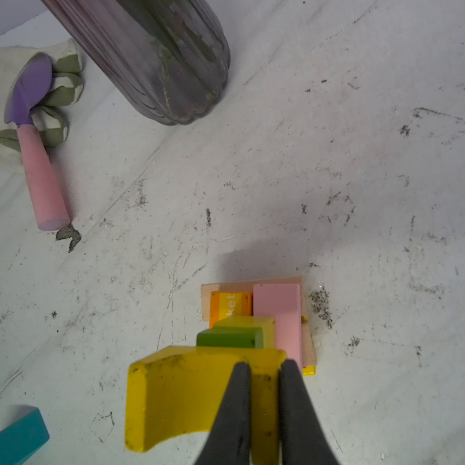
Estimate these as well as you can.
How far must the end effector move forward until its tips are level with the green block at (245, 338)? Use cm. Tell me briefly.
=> 2.6 cm ahead.
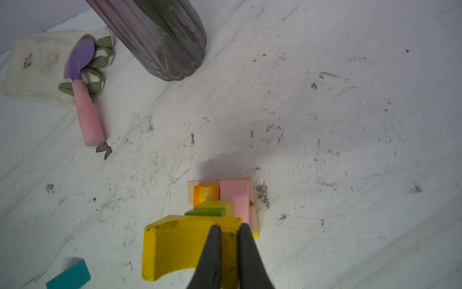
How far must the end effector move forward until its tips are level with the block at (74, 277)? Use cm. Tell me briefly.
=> 6.3 cm ahead.
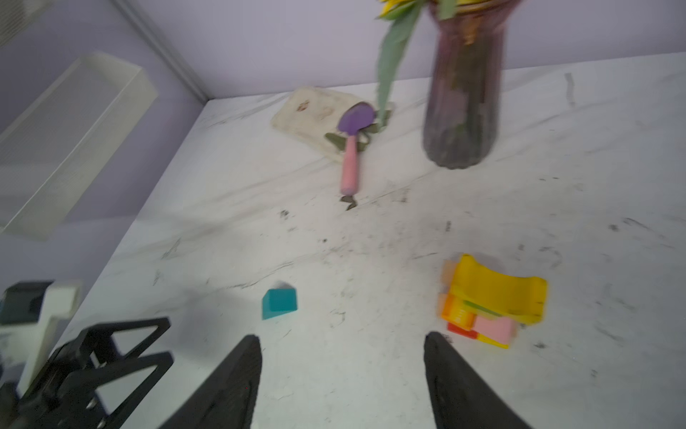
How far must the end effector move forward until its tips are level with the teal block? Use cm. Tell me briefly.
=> 18.8 cm ahead.
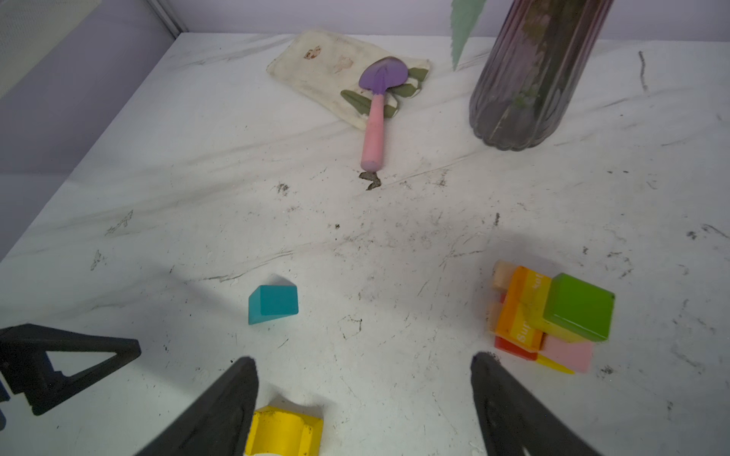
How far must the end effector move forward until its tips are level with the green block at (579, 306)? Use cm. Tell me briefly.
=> 5.8 cm ahead.
